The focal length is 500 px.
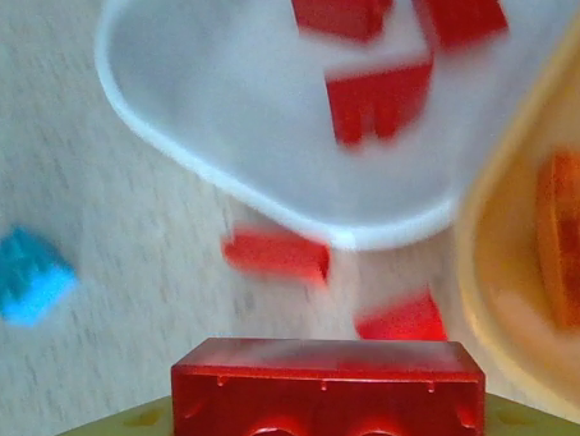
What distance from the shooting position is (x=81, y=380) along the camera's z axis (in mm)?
232

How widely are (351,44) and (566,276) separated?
0.149 m

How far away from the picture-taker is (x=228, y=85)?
25.7 centimetres

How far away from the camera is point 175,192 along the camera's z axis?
0.821 ft

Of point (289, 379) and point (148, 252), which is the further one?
point (148, 252)

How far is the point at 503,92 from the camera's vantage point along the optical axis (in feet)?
0.768

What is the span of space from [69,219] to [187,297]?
75 millimetres

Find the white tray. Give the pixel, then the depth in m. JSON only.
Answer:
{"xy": [167, 77], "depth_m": 0.244}

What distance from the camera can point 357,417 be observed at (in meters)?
0.074

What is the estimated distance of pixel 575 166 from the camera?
0.200 meters

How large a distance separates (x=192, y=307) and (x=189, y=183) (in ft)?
0.200

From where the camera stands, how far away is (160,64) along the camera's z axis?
0.236 metres

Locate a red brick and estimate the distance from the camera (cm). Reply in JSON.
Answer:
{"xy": [328, 428], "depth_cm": 7.5}

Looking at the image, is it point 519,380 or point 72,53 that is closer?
point 519,380

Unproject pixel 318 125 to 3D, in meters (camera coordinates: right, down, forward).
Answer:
(0.014, -0.044, 0.244)

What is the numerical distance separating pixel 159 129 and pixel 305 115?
0.274 ft

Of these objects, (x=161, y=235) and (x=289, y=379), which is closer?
(x=289, y=379)

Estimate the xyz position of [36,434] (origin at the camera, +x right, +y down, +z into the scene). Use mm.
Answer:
(-115, 98, 228)

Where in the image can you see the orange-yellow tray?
(486, 270)

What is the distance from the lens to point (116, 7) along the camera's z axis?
20.7 cm
